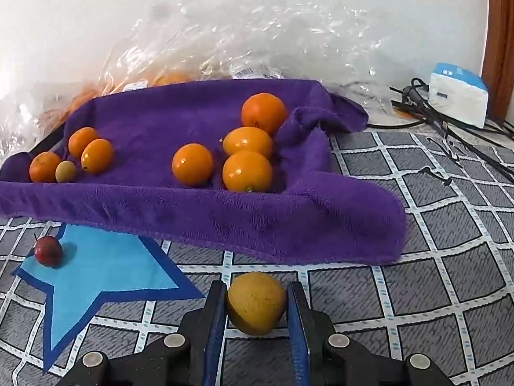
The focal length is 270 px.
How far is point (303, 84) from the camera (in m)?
0.264
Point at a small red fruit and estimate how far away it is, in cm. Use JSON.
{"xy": [48, 251], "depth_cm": 15.5}
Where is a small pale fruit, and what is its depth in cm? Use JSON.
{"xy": [65, 171], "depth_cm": 21.5}
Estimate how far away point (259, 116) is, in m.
0.218
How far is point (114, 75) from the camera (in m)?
0.356
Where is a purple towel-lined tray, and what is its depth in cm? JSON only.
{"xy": [206, 219], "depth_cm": 14.9}
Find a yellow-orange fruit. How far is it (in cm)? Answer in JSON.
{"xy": [256, 303], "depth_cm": 10.8}
